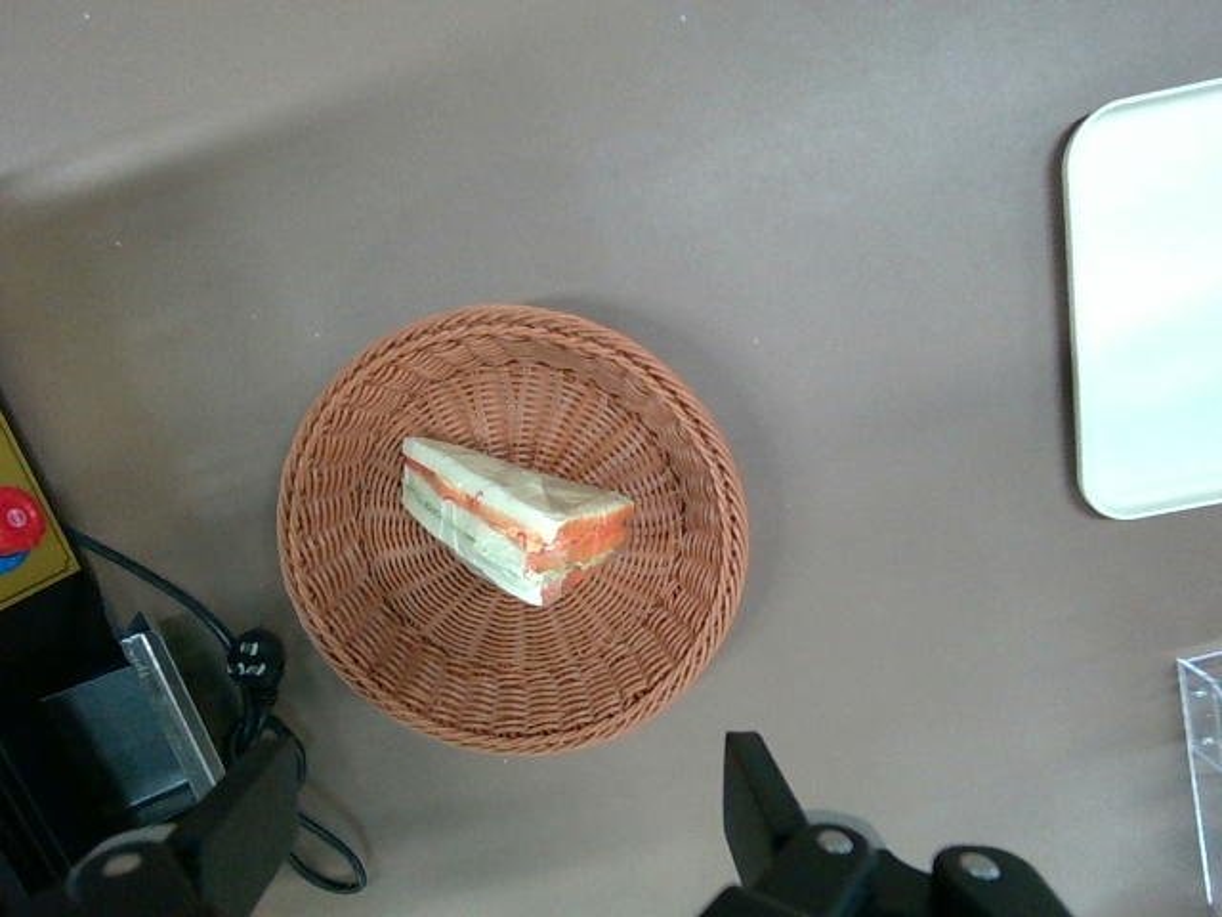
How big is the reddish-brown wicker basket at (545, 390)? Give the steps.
Actual span ≈ 28.3 cm
Edge pixels: (349, 367), (676, 694)
Span in pixels = √((676 − 349)² + (694 − 367)²) = 462 px
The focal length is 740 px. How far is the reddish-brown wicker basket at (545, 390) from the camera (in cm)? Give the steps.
Depth = focal length × actual span ÷ span in pixels = 740 × 28.3 ÷ 462 = 45.3 cm
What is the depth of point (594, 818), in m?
0.558
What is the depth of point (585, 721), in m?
0.483
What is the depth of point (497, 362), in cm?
46.6
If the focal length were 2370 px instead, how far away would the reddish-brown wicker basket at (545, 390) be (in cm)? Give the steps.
Depth = focal length × actual span ÷ span in pixels = 2370 × 28.3 ÷ 462 = 145.2 cm
